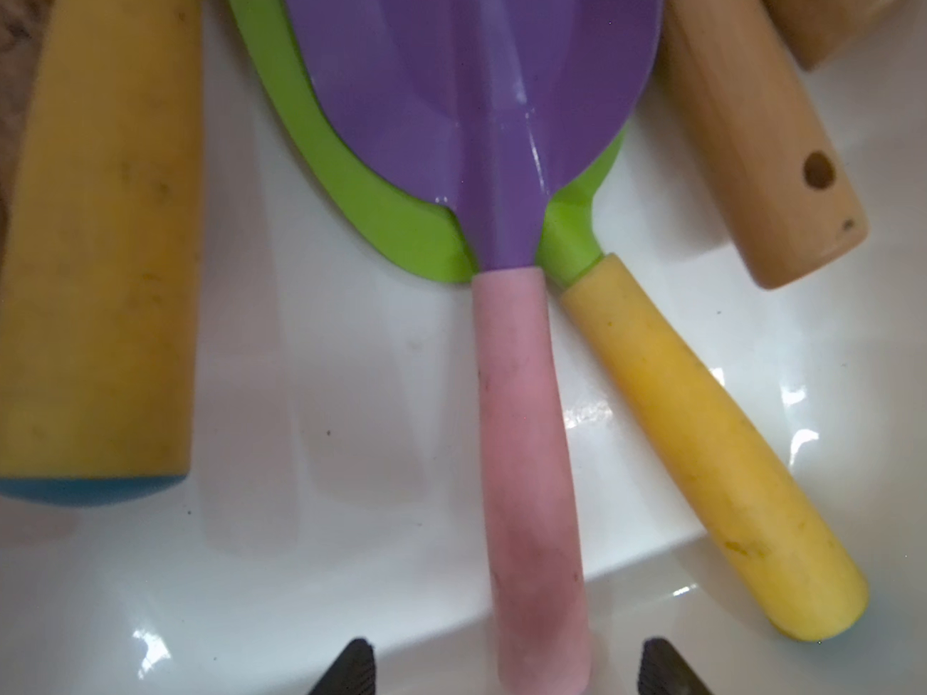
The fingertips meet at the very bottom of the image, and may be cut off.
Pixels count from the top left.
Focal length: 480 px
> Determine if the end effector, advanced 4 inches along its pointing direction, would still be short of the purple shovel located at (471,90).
No
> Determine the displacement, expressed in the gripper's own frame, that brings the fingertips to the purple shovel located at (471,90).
0.3 inches to the left, 3.8 inches up and 2.0 inches forward
